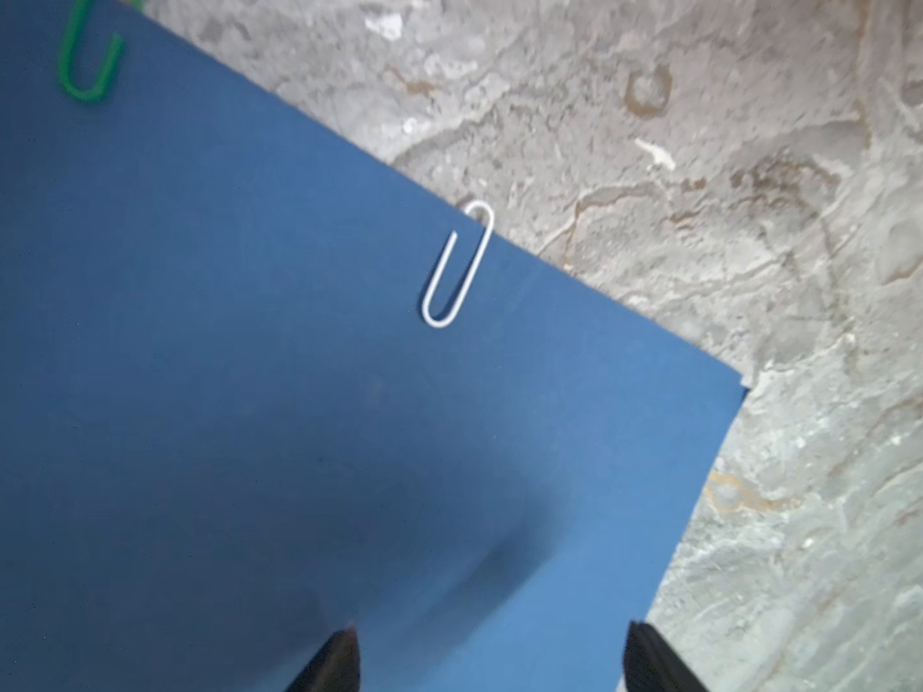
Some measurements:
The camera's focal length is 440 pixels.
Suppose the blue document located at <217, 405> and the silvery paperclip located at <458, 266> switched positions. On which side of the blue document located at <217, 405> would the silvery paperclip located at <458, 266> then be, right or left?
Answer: left
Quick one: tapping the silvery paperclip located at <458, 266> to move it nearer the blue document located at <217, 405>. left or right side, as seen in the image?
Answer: right
